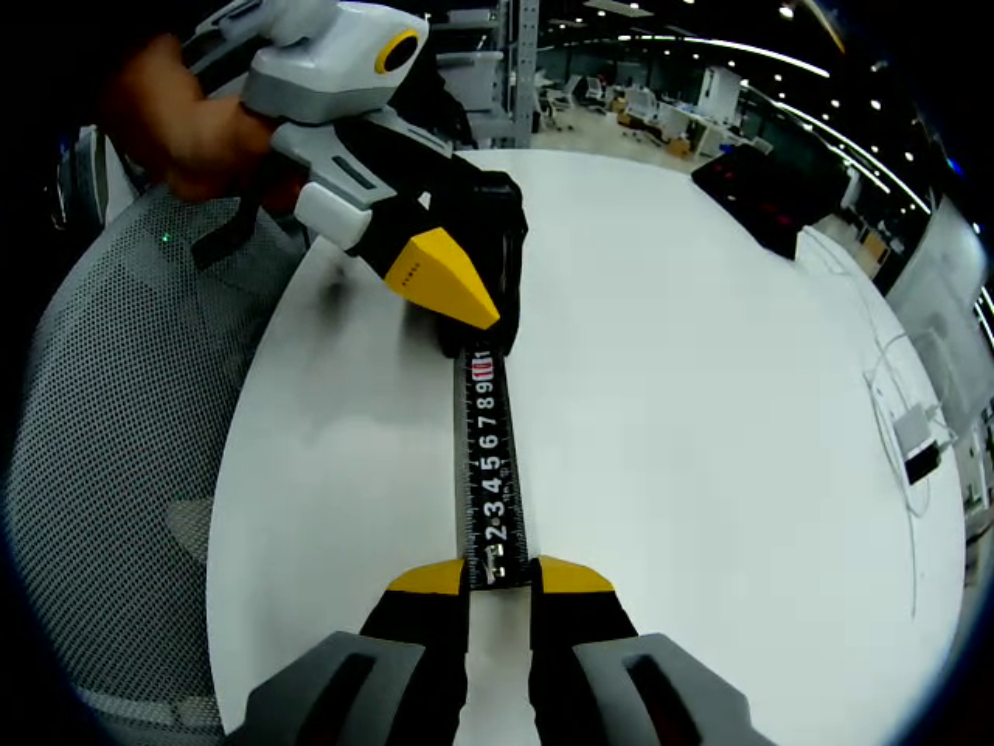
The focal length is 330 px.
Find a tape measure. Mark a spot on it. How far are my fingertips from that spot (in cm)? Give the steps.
Where the fingertips would meet: at (509, 545), depth ~ 12.5 cm
Tape measure: at (494, 544), depth ~ 10.9 cm
Forward = object depth - fingertip depth = 10.9 - 12.5 = -1.6 cm
Right of the fingertips ~ -0.6 cm
Down from the fingertips ~ -0.9 cm
Total distance = sqrt(forward**2 + right**2 + down**2) = sqrt((-1.6)**2 + (-0.6)**2 + (-0.9)**2) = 1.9 cm
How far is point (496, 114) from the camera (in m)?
0.970
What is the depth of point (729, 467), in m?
0.144
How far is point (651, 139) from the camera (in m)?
2.783
